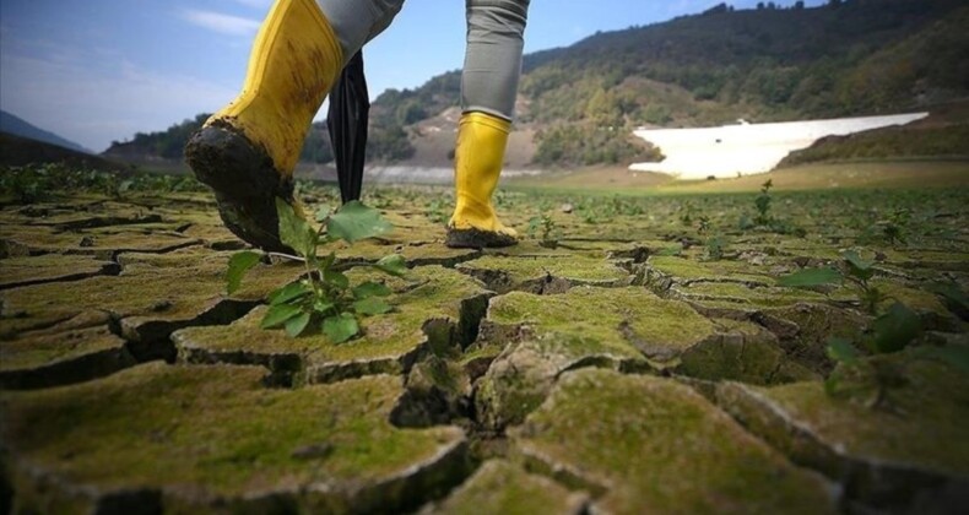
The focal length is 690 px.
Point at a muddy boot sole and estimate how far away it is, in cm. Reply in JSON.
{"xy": [241, 184], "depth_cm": 105.2}
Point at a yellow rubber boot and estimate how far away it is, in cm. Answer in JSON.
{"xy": [478, 183], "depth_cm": 154.2}
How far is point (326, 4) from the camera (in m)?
1.197
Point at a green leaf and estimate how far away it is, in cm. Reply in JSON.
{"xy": [357, 222], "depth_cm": 86.1}
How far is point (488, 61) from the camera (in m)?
1.516
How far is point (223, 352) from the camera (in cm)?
78.3
